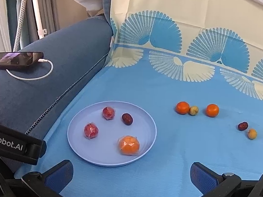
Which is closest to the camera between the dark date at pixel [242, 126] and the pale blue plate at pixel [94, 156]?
The pale blue plate

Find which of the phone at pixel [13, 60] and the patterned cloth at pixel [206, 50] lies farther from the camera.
The patterned cloth

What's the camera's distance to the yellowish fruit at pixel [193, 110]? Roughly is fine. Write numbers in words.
Forty-eight centimetres

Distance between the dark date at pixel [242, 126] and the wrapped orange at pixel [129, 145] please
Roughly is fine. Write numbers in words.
Thirty-two centimetres

